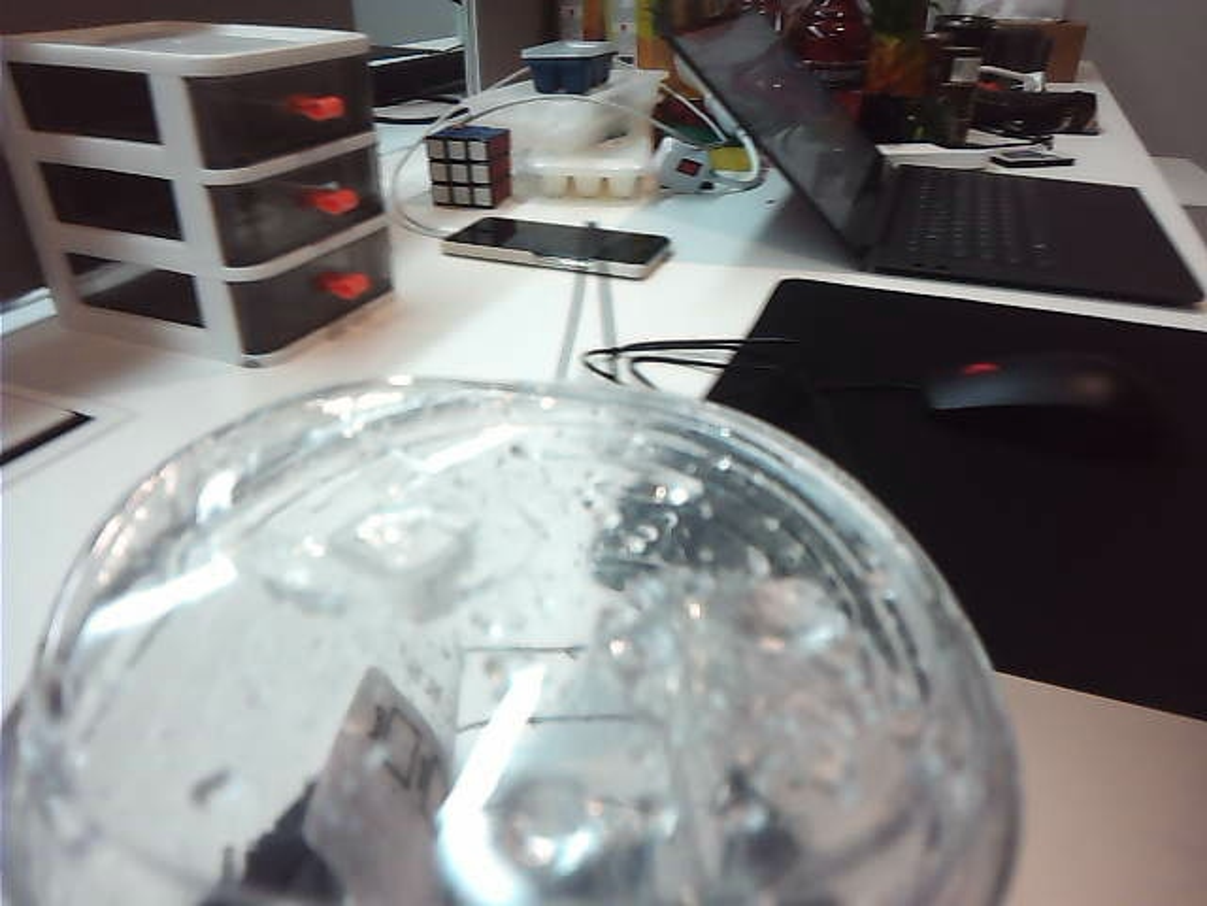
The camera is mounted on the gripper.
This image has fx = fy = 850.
From the image, the width of the puzzle cube at (466,155) is estimated at 6.9 cm.
As for the puzzle cube at (466,155) and the phone at (593,250), the farther away is the puzzle cube.
